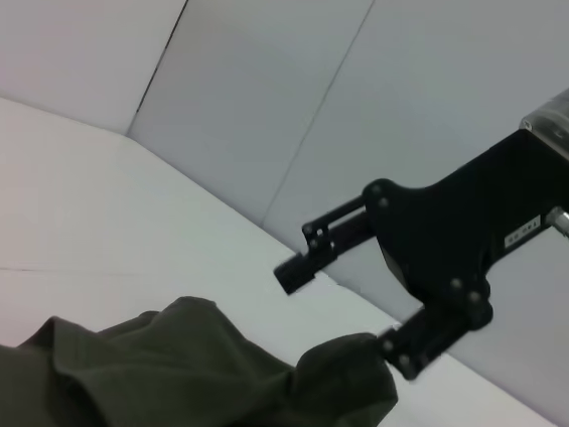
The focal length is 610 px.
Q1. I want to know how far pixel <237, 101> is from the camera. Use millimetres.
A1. 1120 mm

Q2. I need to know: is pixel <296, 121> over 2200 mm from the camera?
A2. no

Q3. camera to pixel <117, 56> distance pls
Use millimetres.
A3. 1132 mm

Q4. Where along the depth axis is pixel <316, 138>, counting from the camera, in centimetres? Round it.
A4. 104 cm

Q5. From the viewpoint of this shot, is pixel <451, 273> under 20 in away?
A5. yes

